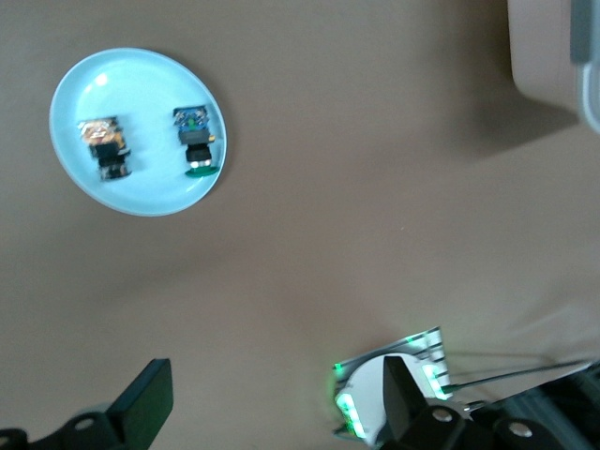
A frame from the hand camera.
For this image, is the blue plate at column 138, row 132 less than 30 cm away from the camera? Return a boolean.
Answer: false
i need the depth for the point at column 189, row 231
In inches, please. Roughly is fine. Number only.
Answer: 19
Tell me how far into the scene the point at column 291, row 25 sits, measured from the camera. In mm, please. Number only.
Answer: 397
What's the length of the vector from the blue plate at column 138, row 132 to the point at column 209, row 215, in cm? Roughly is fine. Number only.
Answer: 13
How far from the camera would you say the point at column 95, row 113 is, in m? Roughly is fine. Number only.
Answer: 0.40
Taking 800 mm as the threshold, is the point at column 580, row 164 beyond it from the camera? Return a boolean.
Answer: false
